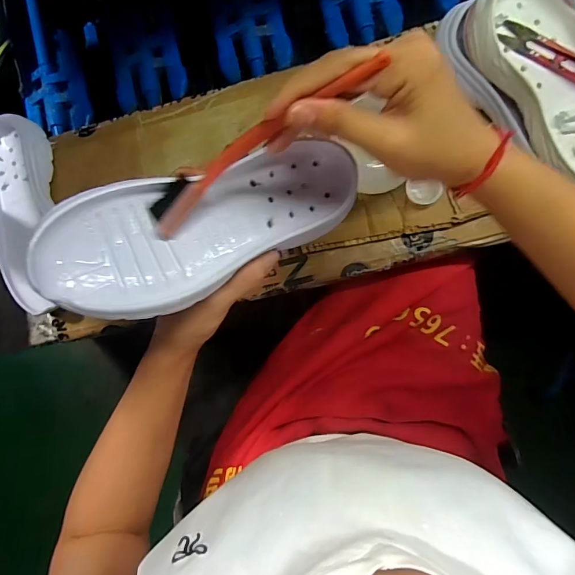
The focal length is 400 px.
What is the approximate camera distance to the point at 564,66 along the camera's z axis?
0.382 m

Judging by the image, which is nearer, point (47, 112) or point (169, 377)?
point (169, 377)

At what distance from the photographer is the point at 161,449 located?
1.178ft

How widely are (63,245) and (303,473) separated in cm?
21.1

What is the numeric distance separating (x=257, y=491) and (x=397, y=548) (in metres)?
0.084

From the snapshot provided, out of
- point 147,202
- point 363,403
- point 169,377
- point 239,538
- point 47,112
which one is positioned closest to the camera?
point 239,538

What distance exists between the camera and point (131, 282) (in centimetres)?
25.4

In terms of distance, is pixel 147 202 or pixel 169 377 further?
pixel 169 377

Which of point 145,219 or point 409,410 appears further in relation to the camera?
point 409,410

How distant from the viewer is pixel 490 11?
0.350 metres

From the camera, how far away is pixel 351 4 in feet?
1.632

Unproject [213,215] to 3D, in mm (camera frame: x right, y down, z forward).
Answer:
(-53, -51, 279)

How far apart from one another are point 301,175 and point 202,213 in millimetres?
85

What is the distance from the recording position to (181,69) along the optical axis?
502mm

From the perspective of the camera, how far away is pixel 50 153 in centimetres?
45.9

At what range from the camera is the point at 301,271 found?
17.87 inches

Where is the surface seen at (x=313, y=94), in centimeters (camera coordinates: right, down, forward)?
(1.4, -10.4, 21.2)

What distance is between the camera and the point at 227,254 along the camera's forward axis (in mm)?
280

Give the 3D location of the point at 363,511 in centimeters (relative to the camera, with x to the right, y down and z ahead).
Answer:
(4.6, 13.6, 25.6)

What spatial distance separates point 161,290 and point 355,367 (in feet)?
0.839

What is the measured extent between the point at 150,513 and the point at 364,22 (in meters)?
0.593

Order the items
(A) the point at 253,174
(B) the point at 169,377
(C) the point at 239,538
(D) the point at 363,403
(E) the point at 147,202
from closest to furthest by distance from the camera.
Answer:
(C) the point at 239,538 < (E) the point at 147,202 < (A) the point at 253,174 < (B) the point at 169,377 < (D) the point at 363,403

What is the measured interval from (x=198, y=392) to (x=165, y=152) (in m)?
0.314
